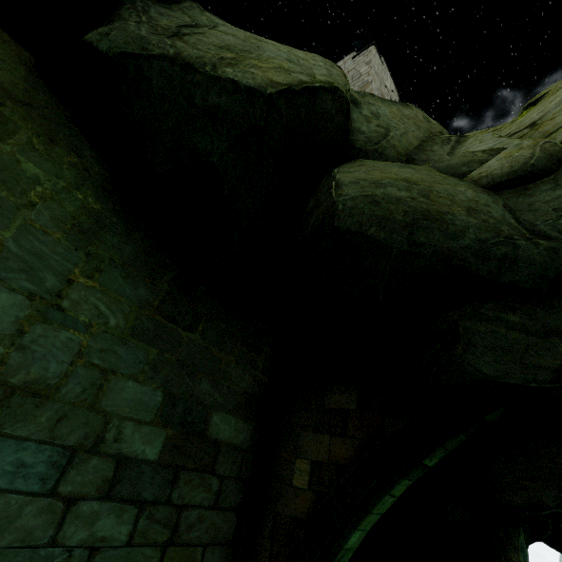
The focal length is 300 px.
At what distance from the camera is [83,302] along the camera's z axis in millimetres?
3657

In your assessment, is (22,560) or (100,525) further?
(100,525)

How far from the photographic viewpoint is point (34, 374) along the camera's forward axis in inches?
124

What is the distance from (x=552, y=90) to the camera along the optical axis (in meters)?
5.25

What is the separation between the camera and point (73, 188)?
3.86m

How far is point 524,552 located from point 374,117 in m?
6.37

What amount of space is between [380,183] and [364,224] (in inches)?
22.9

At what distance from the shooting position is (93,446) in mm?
3412

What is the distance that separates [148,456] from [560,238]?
5.69 m

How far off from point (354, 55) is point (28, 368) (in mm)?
18342

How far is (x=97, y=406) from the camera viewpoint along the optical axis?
3.53 metres

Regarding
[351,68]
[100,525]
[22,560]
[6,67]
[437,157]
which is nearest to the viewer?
[22,560]

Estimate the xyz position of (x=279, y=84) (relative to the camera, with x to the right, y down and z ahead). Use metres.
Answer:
(-0.03, -2.35, 3.71)

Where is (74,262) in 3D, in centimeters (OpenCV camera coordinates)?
(-253, -21, 368)

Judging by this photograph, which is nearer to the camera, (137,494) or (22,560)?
(22,560)

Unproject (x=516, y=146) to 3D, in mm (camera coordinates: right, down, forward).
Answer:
(3131, -1773, 4157)

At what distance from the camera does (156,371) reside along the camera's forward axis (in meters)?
4.18

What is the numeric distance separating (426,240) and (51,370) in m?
4.43

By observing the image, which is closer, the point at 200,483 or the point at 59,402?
the point at 59,402

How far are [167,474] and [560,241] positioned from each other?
18.6ft

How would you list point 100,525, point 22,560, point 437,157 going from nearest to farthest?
point 22,560, point 100,525, point 437,157

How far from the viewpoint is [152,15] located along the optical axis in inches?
151

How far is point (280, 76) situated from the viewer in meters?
3.82
